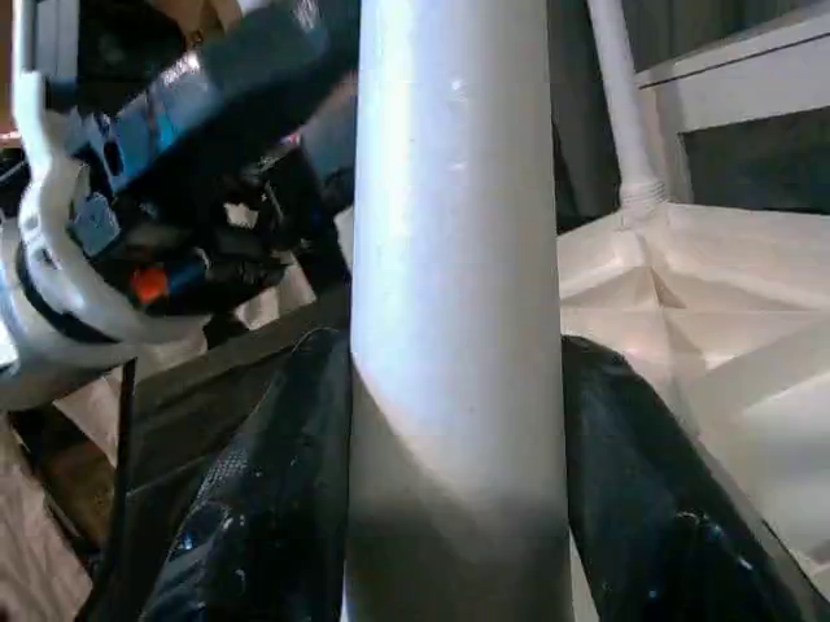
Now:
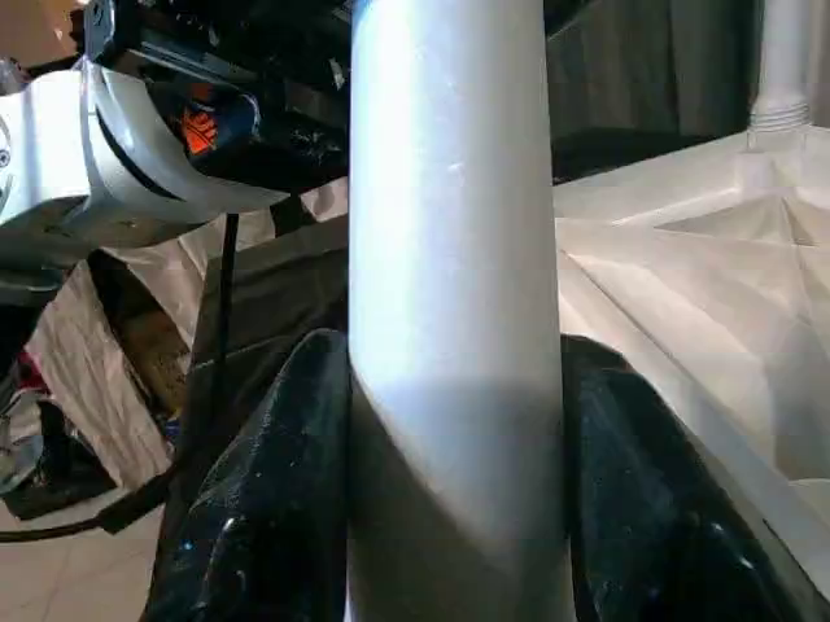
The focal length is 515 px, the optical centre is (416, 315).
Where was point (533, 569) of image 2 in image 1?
on the gripper
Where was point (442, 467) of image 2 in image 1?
moved
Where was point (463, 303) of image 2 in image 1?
moved
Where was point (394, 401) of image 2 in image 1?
moved
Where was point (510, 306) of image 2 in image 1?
moved
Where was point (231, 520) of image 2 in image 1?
on the gripper
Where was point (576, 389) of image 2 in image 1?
on the gripper
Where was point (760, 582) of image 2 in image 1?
on the gripper
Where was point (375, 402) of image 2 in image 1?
moved
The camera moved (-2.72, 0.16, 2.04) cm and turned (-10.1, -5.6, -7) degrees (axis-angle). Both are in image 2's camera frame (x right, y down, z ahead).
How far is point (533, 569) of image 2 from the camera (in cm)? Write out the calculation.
Match in image 1: it moves with the camera, so can't triangulate
Estimated depth ≈ 8.0 cm
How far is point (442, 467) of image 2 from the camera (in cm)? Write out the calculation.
Match in image 1: it moved, so can't triangulate
Estimated depth ≈ 7.8 cm
